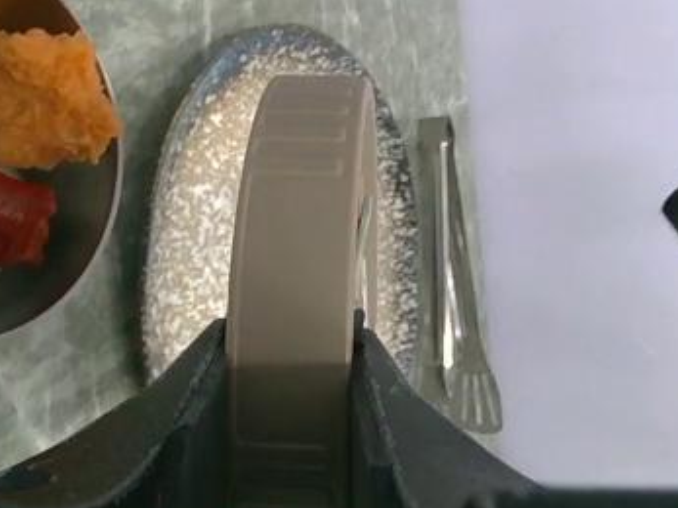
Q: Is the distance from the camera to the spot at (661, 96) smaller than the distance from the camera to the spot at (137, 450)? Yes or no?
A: no
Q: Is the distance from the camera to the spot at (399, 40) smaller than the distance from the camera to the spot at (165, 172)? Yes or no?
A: no
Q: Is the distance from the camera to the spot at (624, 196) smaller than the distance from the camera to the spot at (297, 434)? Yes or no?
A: no
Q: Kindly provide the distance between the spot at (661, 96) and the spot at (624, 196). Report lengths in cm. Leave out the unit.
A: 9.4
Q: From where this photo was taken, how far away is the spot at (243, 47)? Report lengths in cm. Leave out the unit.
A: 36.0
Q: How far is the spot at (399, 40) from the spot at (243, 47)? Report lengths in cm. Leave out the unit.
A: 22.9
